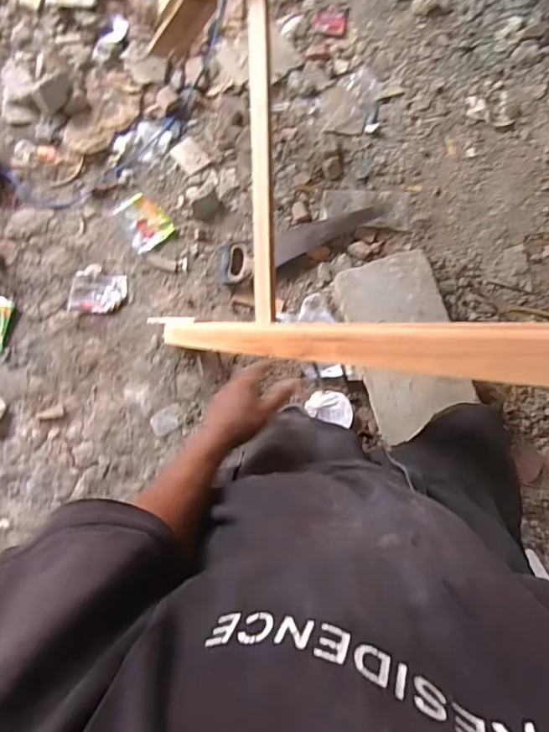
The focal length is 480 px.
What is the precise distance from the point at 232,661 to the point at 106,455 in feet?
3.982

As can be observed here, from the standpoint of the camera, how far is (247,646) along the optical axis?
219 mm

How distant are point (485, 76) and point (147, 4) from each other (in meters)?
1.023

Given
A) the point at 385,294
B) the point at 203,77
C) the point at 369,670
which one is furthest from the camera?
the point at 203,77

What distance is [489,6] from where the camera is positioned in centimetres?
132.1

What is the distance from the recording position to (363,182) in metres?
1.350

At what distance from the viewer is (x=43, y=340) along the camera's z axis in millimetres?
1355

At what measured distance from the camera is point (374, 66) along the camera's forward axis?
53.38 inches

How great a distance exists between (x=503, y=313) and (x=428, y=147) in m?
0.509

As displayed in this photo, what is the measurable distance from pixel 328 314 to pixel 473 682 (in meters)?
1.135

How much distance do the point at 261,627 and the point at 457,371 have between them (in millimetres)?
375

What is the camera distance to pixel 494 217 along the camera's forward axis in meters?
1.320

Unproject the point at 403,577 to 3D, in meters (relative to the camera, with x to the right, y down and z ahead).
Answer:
(0.071, 0.115, 0.286)

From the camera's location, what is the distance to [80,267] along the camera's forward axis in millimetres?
1380

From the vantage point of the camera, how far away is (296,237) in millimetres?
1353

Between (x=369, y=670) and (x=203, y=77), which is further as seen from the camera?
(x=203, y=77)

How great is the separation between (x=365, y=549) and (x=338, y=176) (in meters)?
1.242

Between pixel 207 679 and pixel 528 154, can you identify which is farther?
pixel 528 154

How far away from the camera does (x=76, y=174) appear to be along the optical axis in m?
1.393

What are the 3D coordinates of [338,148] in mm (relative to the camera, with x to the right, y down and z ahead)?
(183, -630, 1344)

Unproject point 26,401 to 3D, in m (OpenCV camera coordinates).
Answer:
(-0.695, 0.092, 1.350)

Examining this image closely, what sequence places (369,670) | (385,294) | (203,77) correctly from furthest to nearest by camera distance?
(203,77) > (385,294) > (369,670)
